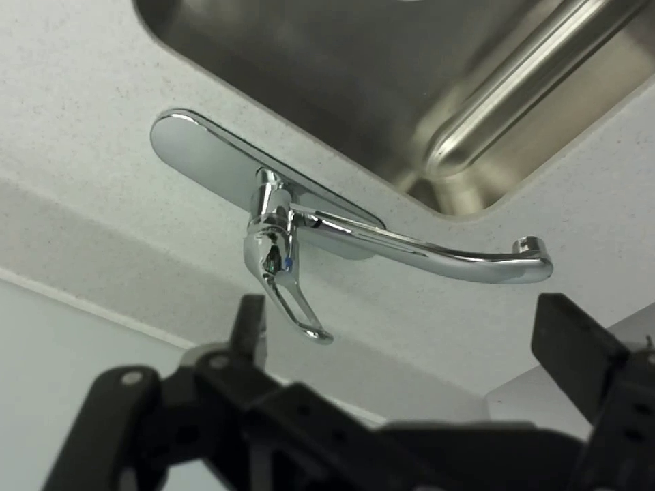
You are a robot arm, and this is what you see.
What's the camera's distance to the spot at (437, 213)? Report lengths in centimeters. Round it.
roughly 52 cm
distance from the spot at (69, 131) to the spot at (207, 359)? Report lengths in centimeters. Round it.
roughly 41 cm
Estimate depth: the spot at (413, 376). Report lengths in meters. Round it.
roughly 0.67 m
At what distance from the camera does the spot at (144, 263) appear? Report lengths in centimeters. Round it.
roughly 52 cm
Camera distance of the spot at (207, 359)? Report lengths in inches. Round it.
roughly 4 in
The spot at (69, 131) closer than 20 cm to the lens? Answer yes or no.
no
